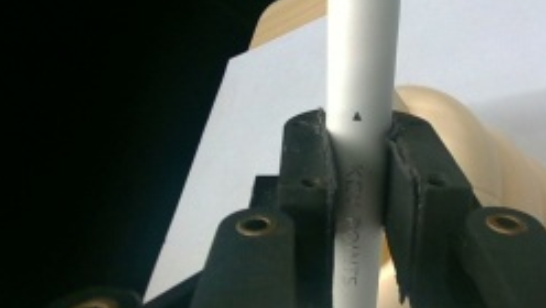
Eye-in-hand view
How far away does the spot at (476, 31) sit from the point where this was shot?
30.3 cm

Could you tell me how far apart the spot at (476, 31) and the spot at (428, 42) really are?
4.1 cm

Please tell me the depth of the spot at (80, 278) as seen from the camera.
112.2 cm

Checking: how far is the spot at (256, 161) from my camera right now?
46.7 cm

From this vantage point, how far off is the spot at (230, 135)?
53.6 cm

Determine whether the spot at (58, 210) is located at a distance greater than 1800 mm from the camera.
no

